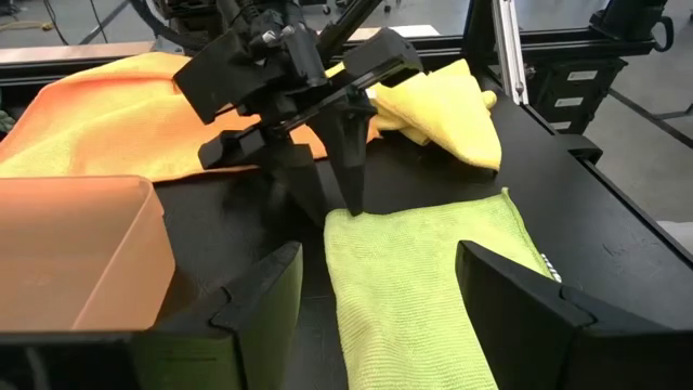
> In the left-right direction, how far is the green cloth @ (409, 342) from the fingers?
a) left: 2.4 centimetres
b) right: 2.4 centimetres
b
> What is the lateral distance, with direction, from the gripper tips to the towel @ (109, 122)?
a) left: 22.8 centimetres
b) right: 22.8 centimetres
a
> How far should I advance the hand so its fingertips are level with the green cloth @ (409, 342)?
a) 3.9 centimetres
b) 9.7 centimetres
c) 2.5 centimetres
d) 6.1 centimetres
d
> How far is the towel @ (109, 122) beyond where the jaws currently end, along the gripper axis?
a) 7.4 centimetres
b) 22.1 centimetres
c) 10.6 centimetres
d) 15.3 centimetres
b
